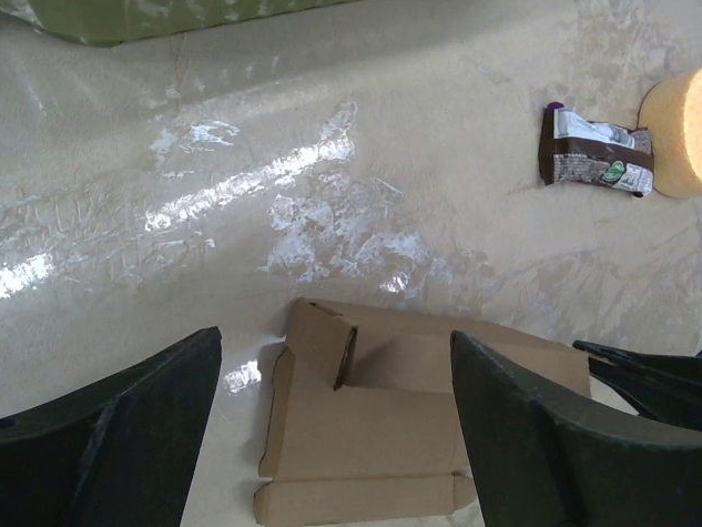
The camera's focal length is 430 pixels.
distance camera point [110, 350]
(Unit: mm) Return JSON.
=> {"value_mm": 211}
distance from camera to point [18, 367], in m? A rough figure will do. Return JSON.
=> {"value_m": 0.20}
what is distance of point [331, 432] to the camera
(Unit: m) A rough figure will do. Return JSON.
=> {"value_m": 0.25}
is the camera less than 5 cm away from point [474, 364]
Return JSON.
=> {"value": false}
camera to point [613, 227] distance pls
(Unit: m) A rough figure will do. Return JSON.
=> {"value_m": 0.36}
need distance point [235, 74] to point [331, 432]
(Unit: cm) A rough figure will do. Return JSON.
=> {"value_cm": 21}
